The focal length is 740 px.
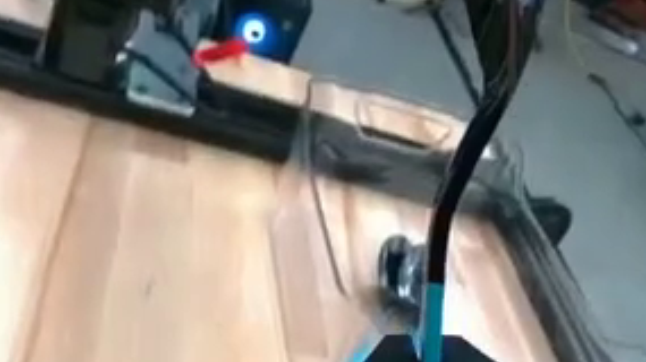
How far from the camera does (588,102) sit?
160.90 inches

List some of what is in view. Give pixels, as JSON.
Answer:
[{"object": "teal-handled spoon", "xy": [461, 157]}]

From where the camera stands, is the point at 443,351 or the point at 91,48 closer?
the point at 443,351

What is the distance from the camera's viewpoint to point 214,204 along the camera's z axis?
1.718 feet

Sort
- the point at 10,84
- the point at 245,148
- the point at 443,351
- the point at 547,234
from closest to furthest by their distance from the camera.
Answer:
the point at 443,351 < the point at 10,84 < the point at 245,148 < the point at 547,234

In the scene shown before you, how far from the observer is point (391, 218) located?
59.8cm

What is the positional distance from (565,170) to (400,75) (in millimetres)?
834

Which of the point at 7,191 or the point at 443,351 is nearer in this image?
the point at 443,351

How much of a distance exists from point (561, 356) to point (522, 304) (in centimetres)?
5.6

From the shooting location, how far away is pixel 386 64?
10.956 feet

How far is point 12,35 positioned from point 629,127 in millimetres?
3893

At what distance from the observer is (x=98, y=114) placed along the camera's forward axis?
22.12 inches

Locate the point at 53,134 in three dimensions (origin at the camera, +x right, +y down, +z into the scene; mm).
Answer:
(-184, -31, 522)

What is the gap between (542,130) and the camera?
3.442m

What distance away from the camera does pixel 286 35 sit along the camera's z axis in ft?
6.506

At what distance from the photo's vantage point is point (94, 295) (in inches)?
16.20

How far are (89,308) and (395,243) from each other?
0.212 metres

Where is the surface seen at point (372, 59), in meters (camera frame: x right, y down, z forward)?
(0.227, -0.532, 3.326)
